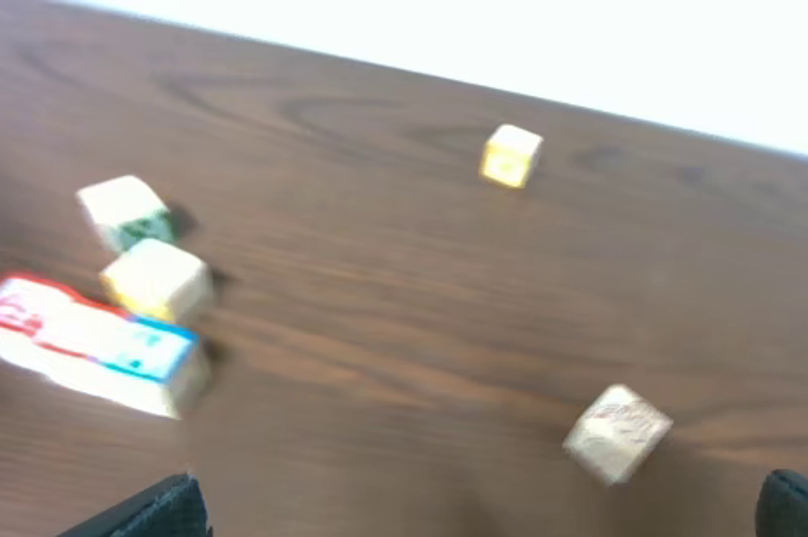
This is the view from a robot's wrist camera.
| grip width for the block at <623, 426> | 1.3 inches |
